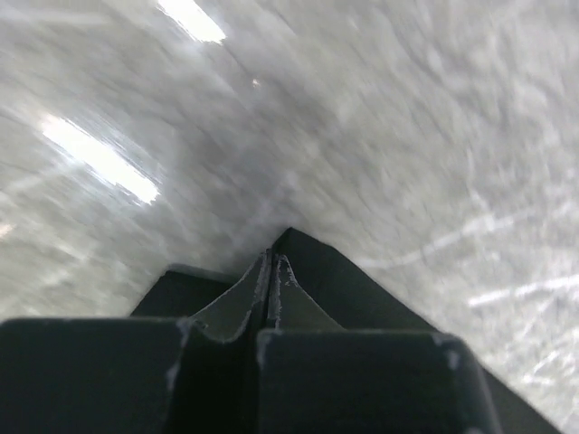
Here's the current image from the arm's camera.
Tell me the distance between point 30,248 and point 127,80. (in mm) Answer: about 73 millimeters
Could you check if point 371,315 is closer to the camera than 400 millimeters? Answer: yes
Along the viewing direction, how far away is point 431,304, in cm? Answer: about 18.2 centimeters
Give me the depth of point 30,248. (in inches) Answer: about 5.2 inches
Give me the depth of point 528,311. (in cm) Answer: about 19.9 centimeters
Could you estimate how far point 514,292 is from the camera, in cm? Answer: about 19.1 centimeters
